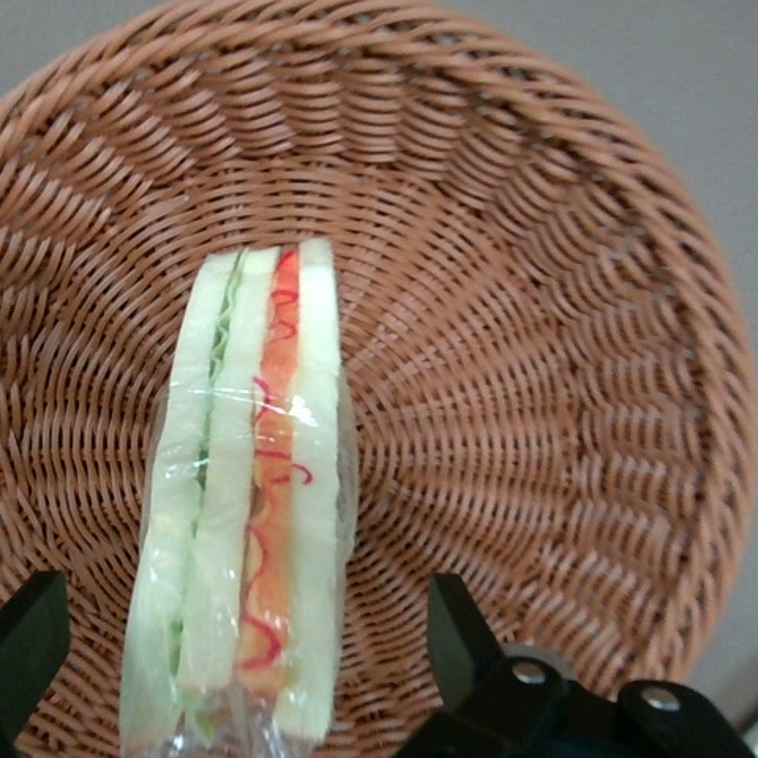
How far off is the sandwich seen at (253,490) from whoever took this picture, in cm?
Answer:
15.8 cm
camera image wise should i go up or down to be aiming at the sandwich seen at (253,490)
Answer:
up
